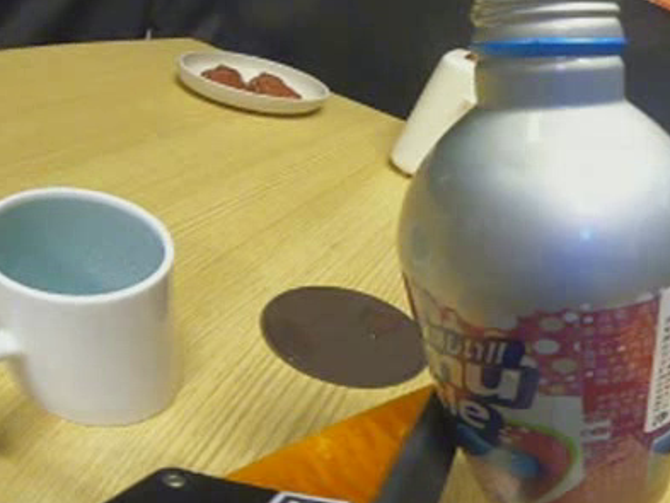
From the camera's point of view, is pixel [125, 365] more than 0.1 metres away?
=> Yes
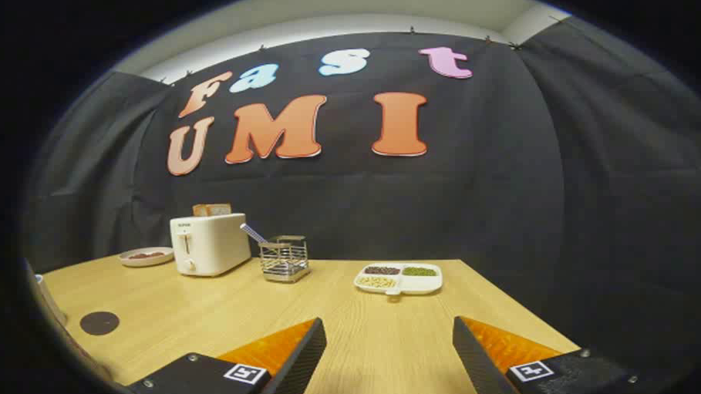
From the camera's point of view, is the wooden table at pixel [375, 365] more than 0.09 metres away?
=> Yes
